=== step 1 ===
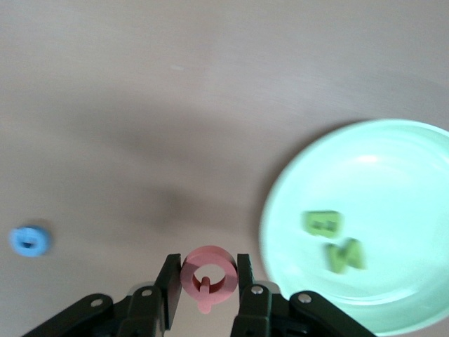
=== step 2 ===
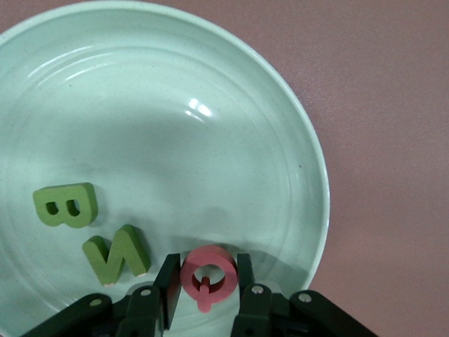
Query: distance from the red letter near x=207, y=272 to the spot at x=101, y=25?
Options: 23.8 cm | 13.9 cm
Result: 13.9 cm
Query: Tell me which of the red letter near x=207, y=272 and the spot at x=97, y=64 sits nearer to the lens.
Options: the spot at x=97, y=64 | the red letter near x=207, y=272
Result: the spot at x=97, y=64
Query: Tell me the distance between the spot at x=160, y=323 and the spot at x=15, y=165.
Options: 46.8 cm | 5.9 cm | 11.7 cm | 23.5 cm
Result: 11.7 cm
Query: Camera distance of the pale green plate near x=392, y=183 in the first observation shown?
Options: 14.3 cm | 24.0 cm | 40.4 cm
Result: 24.0 cm
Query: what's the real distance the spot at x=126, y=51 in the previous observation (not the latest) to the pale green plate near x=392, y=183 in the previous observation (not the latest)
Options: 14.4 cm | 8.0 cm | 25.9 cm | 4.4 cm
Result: 25.9 cm
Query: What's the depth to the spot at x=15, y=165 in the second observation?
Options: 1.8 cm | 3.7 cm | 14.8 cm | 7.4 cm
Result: 14.8 cm
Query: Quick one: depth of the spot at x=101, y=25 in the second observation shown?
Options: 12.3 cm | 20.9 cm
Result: 12.3 cm
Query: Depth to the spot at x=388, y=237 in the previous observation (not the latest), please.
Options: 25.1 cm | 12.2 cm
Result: 25.1 cm
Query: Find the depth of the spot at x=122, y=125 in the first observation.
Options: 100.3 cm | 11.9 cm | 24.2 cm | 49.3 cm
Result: 24.2 cm
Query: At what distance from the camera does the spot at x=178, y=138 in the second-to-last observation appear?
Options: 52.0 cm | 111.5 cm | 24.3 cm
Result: 24.3 cm
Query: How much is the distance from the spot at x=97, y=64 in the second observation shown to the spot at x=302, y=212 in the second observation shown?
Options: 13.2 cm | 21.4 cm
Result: 13.2 cm
